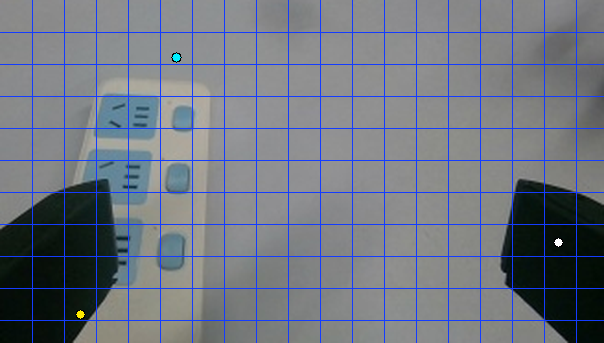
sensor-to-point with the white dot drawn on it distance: 0.077 metres
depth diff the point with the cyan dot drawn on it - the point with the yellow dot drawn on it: 0.231 metres
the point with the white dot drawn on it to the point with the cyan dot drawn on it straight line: 0.287 metres
